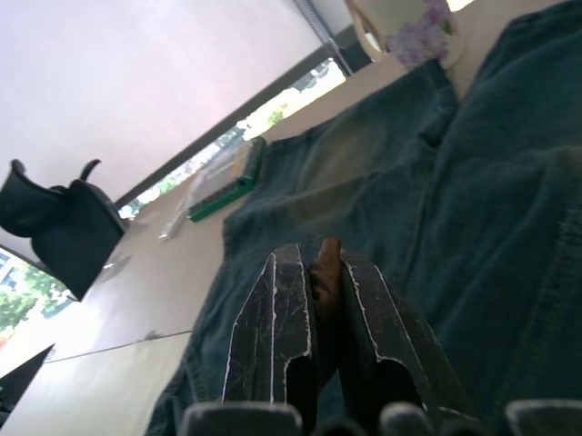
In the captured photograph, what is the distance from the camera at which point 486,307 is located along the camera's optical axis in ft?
0.628

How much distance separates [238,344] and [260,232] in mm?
346

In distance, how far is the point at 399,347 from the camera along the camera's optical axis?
60 mm

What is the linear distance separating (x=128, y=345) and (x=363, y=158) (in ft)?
1.220

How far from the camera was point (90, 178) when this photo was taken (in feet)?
3.551

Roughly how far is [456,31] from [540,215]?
0.826 ft

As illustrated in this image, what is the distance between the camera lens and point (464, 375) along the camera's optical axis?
0.584 feet

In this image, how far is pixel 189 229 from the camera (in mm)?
581

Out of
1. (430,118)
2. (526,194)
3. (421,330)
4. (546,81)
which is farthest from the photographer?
(430,118)

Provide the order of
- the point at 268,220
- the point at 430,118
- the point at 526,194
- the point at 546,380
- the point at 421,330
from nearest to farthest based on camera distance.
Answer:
the point at 421,330 → the point at 546,380 → the point at 526,194 → the point at 430,118 → the point at 268,220

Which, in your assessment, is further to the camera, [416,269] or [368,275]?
[416,269]

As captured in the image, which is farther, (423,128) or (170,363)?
(170,363)

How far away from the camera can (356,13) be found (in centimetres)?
36.5

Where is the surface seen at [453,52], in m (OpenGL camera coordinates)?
(0.167, 0.172, -0.365)

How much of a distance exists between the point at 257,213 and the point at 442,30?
274 millimetres

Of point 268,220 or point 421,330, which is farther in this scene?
point 268,220

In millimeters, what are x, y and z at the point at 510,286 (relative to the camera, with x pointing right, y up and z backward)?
(117, -37, -190)

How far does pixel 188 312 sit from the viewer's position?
408 millimetres

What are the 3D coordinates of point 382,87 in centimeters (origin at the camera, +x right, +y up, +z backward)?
(10.4, 15.0, -40.8)

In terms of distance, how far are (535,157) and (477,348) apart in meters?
0.126

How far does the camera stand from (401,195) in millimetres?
286

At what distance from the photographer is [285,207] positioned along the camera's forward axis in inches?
15.55

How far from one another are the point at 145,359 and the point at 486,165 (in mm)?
391
